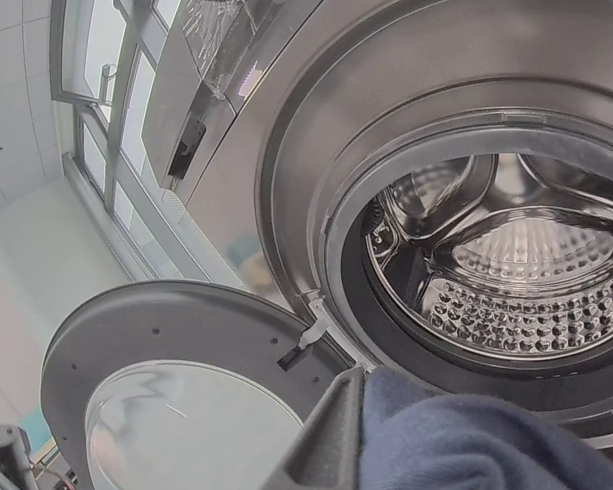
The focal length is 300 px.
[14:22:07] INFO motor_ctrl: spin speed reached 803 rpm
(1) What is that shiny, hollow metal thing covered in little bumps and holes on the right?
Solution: A washing machine drum
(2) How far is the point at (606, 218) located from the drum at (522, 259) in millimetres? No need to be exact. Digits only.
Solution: 158
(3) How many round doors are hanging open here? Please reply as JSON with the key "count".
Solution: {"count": 1}
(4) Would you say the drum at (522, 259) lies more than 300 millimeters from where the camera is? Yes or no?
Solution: yes
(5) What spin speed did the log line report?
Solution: The log reported a spin speed of 803 rpm.
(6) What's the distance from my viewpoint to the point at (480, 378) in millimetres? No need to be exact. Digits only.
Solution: 305
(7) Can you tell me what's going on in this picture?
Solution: A gripper is holding a dark blue piece of cloth in front of an open front-loading washing machine, with windows in the background.
